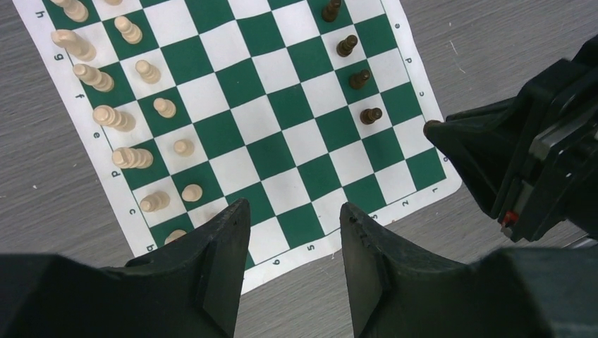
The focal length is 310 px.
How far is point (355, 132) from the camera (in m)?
0.309
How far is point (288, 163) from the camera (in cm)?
29.7
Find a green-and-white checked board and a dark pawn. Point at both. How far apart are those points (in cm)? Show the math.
Green-and-white checked board: at (289, 154), depth ≈ 29.8 cm
Dark pawn: at (345, 46), depth ≈ 29.0 cm
Offset across the image ≈ 11.6 cm
Depth offset = 29.8 - 29.0 = 0.8 cm
Straight-line distance = √(offset across the image² + depth offset²) = √(11.6² + 0.8²) = 11.6 cm
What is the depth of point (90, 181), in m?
0.269
